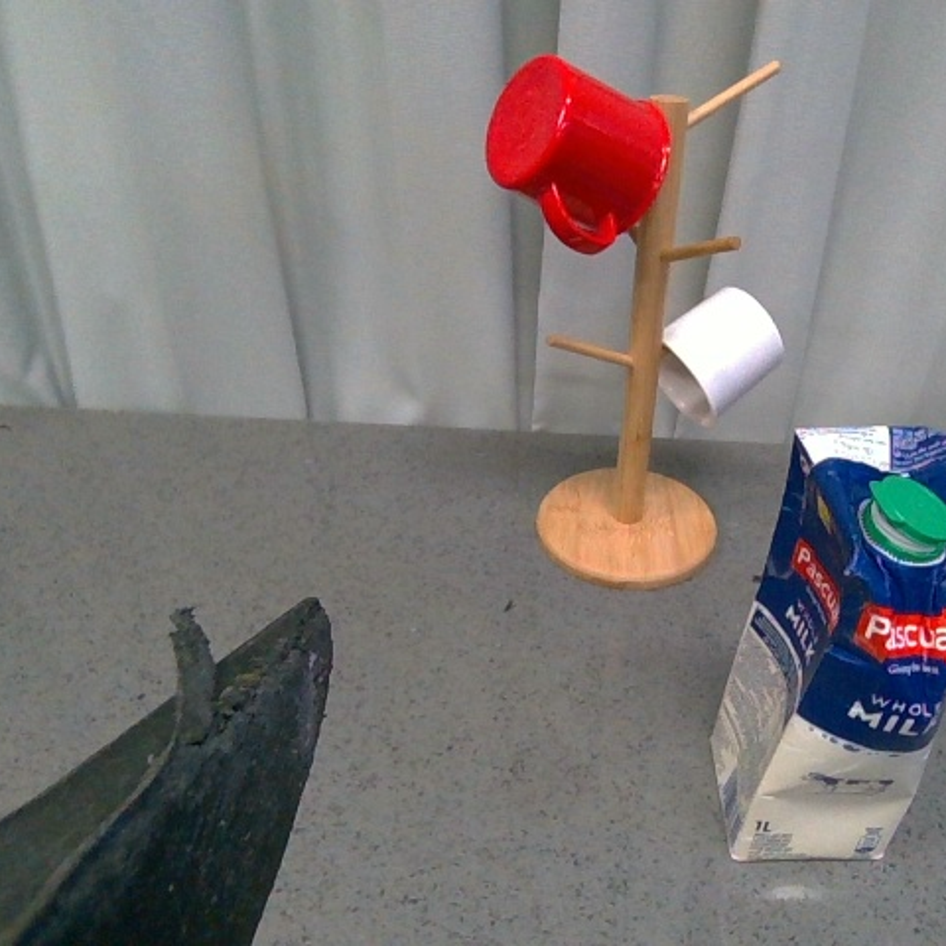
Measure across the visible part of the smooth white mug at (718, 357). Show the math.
Physical span ≈ 6.5 cm
Edges: (682, 315), (747, 391)
Span in the image = √((747 - 682)² + (391 - 315)²) = 100 px
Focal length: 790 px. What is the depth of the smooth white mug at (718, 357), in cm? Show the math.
Depth = focal length × physical span / span in the image = 790 × 6.5 / 100 = 51.4 cm
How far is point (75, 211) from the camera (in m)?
0.589
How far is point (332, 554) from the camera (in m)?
0.542
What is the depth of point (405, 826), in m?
0.377
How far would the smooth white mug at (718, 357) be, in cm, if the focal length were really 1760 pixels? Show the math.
Depth = focal length × physical span / span in the image = 1760 × 6.5 / 100 = 114.4 cm
